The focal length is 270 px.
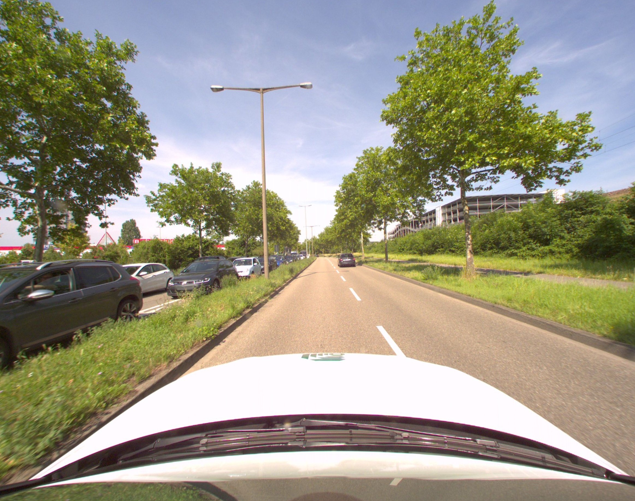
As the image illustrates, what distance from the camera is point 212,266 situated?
13072 mm

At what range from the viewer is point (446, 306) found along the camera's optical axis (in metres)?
6.92

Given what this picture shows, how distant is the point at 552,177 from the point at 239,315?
13.1 m

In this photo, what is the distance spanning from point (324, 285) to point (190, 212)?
16432mm

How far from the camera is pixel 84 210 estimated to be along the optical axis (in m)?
13.3

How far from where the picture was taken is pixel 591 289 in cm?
623

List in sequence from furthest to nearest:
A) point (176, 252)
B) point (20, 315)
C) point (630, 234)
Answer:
point (176, 252) → point (630, 234) → point (20, 315)

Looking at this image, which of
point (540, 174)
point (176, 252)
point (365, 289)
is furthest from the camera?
point (176, 252)

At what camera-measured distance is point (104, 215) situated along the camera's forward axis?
48.6ft

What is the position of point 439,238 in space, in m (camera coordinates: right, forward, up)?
(17.34, 37.42, 1.67)

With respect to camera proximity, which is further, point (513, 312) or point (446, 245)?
point (446, 245)

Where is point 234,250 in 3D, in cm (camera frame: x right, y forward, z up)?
(-1872, 6002, -10)

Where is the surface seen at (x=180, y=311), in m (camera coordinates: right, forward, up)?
(-2.87, 5.55, -1.27)

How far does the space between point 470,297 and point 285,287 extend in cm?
740

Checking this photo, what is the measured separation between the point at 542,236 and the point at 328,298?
2093 cm

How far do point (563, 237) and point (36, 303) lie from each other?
27011 mm

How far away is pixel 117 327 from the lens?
14.5 feet

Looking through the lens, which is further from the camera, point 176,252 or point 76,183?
point 176,252

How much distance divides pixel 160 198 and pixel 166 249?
23.7ft

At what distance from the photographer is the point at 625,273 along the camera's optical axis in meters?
9.98

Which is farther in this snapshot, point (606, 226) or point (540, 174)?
point (606, 226)

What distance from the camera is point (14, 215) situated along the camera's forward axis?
42.5 ft

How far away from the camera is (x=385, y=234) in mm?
25702
